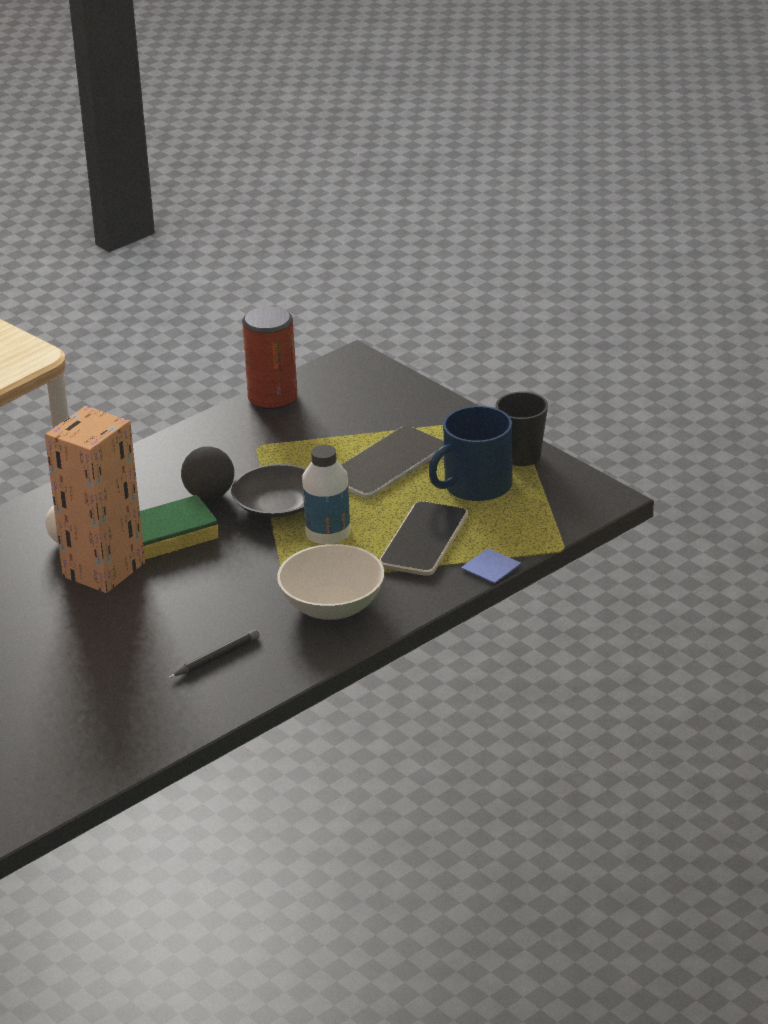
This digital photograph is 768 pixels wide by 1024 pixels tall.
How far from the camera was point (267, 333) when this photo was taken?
3358mm

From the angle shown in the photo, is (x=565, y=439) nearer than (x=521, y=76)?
Yes

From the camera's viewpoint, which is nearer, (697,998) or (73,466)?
(73,466)

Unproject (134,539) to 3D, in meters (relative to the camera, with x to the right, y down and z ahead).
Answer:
(-0.297, 0.033, 3.104)

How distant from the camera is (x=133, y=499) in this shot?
10.099ft

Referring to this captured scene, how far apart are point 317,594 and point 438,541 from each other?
0.172m

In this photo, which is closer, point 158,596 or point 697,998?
point 158,596

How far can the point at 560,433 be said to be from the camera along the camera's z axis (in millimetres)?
4721

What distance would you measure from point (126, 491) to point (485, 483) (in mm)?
452

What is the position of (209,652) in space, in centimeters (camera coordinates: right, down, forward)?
(-19.8, 16.0, 296.4)

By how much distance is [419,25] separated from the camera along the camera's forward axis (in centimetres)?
629.5

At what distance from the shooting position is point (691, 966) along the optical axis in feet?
11.685

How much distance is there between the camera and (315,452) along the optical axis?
122.47 inches

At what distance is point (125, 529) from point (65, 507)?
0.078 meters

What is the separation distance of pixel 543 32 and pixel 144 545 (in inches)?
133.43

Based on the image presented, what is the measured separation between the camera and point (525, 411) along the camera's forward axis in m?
3.296

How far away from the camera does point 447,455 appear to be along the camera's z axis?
10.539ft
